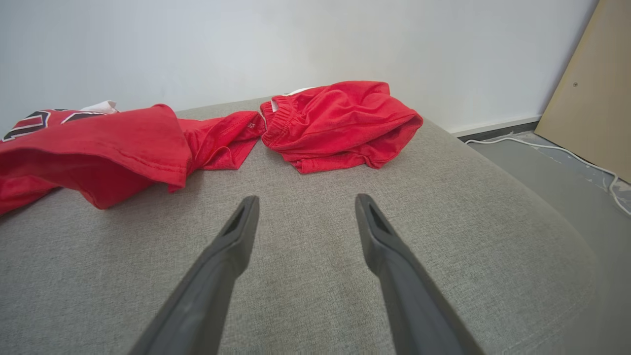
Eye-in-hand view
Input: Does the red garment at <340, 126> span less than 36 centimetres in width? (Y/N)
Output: Y
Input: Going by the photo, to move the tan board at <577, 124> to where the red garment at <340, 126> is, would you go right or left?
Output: left
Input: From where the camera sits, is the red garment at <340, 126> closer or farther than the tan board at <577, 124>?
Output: closer
